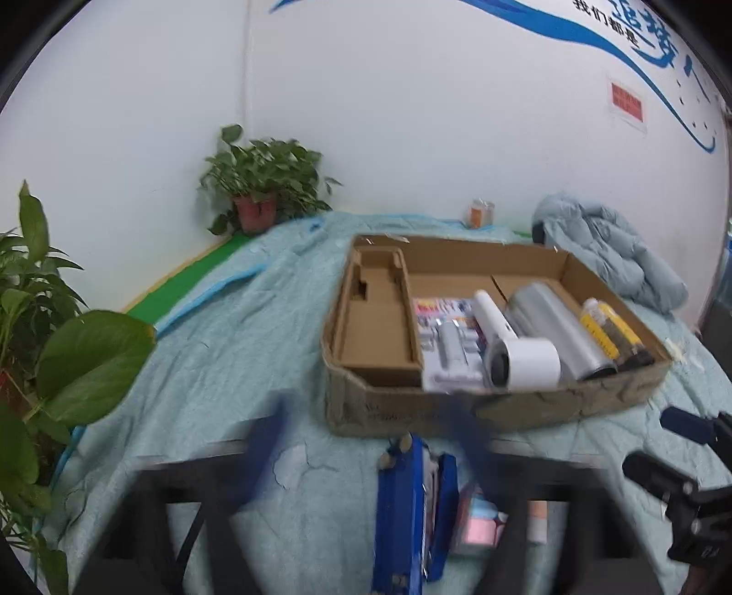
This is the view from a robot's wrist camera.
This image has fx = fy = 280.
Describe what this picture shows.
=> A wide-angle view shows an open cardboard box holding a white hair dryer, a silver cylinder and other items on a pale cloth, with a blue case in front, potted plants to the left and a white wall with blue decoration behind.
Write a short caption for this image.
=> Open cardboard box of household items near potted plants
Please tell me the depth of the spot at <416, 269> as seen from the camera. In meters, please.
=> ~0.54 meters.
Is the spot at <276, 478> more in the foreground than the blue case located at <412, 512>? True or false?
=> False.
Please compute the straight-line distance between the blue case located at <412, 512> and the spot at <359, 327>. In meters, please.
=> ~0.21 meters.
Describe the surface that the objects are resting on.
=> The objects rest on a wrinkled, pale blue-green cloth.
